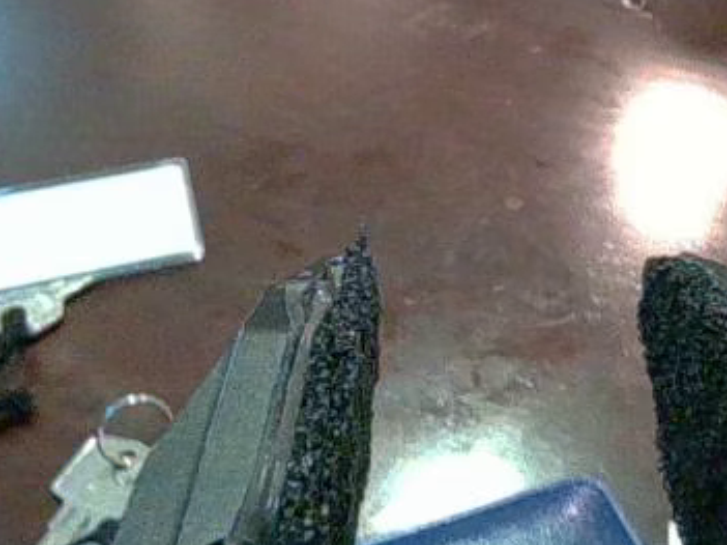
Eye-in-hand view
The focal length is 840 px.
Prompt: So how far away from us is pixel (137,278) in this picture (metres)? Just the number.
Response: 0.258

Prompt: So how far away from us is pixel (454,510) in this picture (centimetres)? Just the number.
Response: 19.0

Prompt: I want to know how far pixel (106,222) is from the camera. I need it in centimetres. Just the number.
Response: 27.2

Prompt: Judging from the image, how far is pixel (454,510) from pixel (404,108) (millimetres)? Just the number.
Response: 173

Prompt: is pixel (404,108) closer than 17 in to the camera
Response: yep

